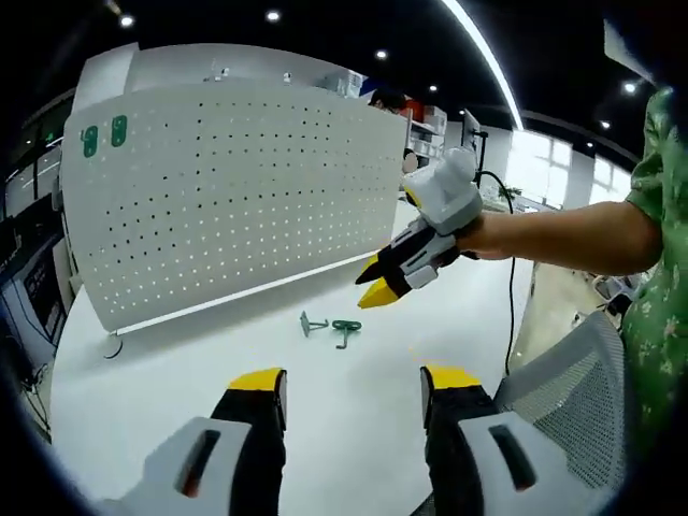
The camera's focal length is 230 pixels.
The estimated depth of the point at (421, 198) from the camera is 0.21 meters.
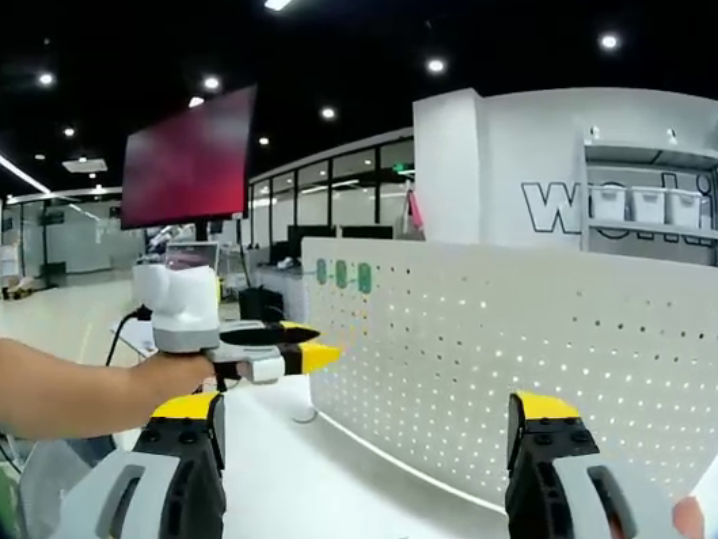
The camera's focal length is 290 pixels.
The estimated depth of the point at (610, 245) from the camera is 1.74 meters.
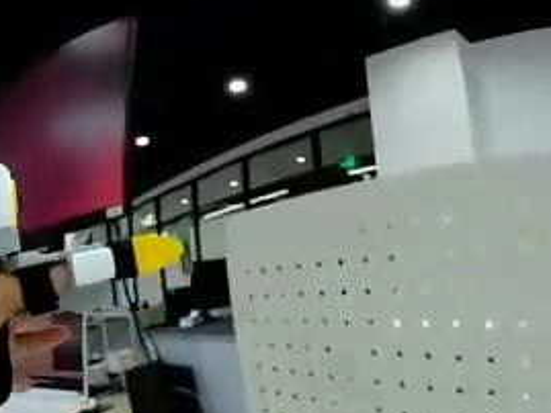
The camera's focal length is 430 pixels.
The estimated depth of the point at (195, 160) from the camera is 5.21 meters.
